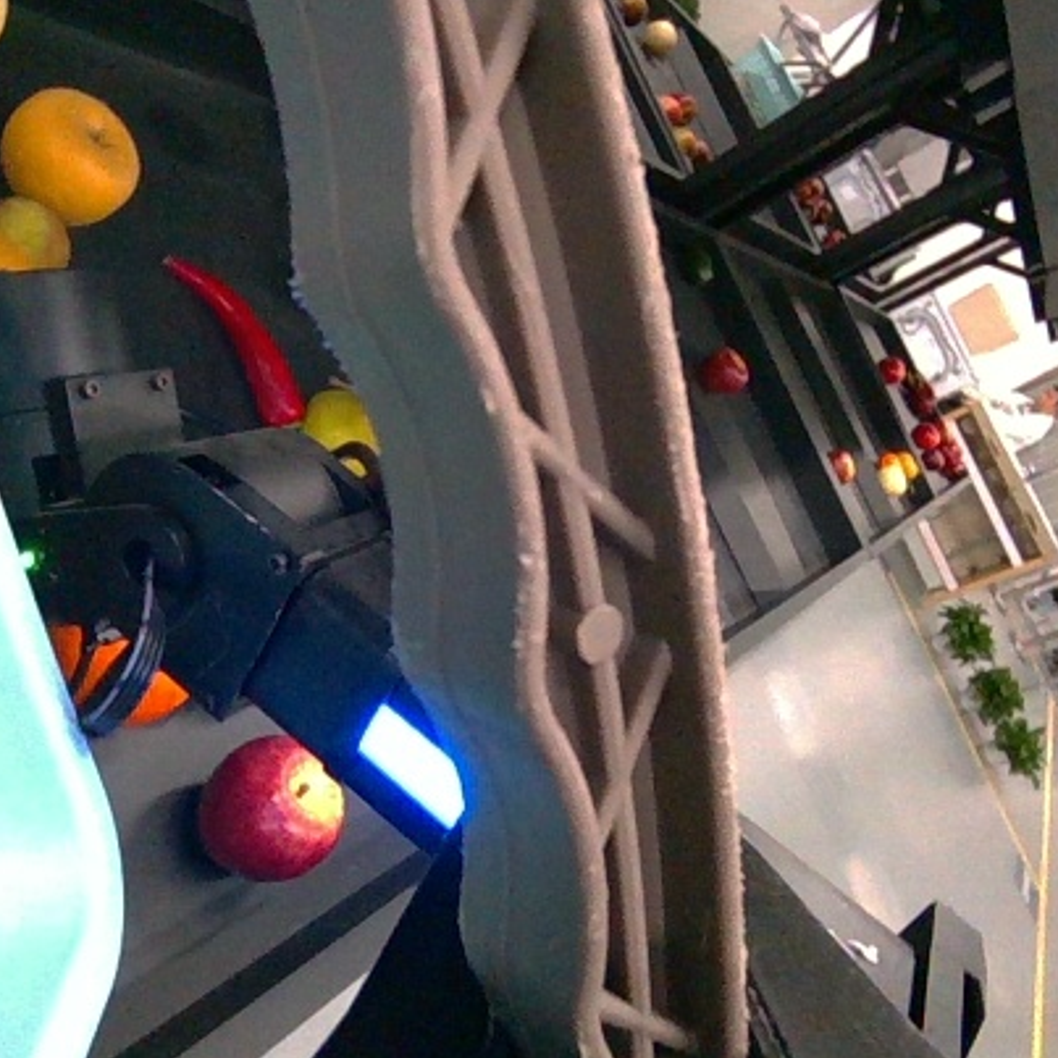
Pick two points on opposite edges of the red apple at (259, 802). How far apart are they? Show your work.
True span ≈ 7.5 cm
Opposite edges: (220, 763), (318, 862)
Span in pixels = sqrt((318 - 220)^2 + (862 - 763)^2) = 139 px
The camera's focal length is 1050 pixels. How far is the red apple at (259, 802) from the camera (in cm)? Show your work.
Depth = focal length * true span / span in pixels = 1050 * 7.5 / 139 = 56.7 cm
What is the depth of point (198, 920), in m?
0.555
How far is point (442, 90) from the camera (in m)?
0.060
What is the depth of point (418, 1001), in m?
0.067
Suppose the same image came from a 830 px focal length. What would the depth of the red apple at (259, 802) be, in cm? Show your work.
Depth = focal length * true span / span in pixels = 830 * 7.5 / 139 = 44.8 cm
